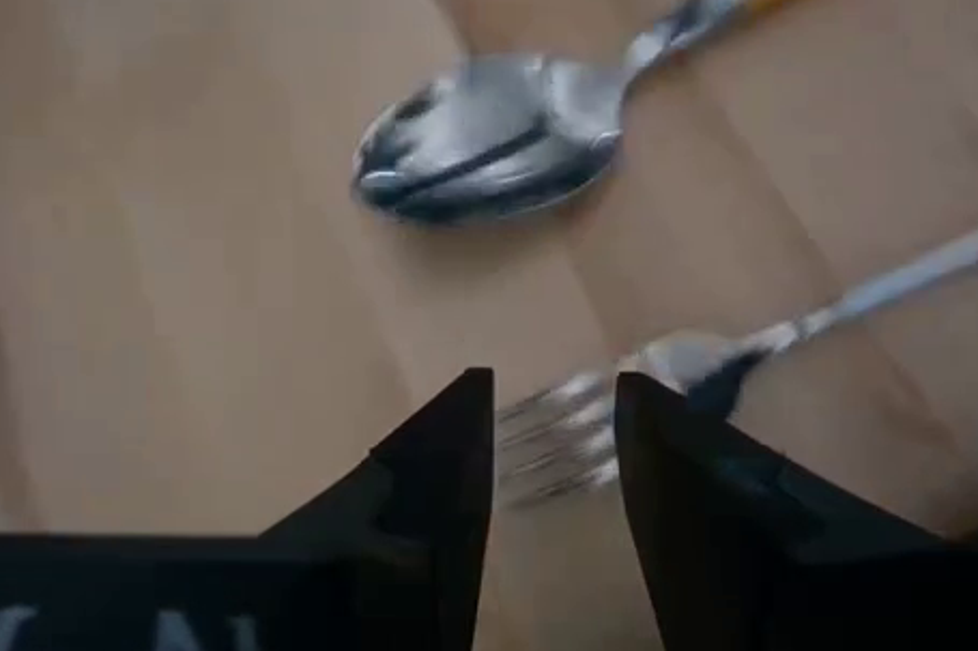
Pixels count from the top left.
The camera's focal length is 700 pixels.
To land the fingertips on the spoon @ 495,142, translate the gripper 1.2 centimetres to the left, 3.5 centimetres up and 4.7 centimetres forward.
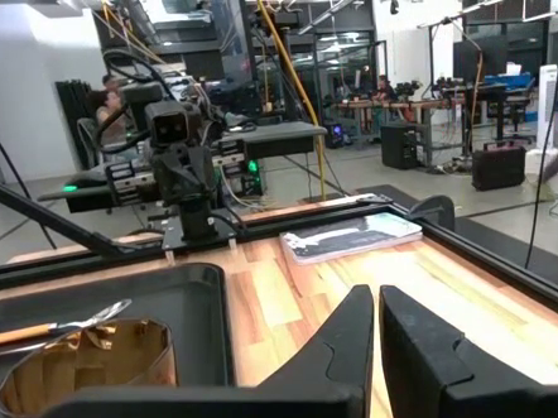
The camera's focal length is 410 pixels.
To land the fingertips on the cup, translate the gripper 15.4 centimetres to the left, 11.2 centimetres down and 12.1 centimetres forward.
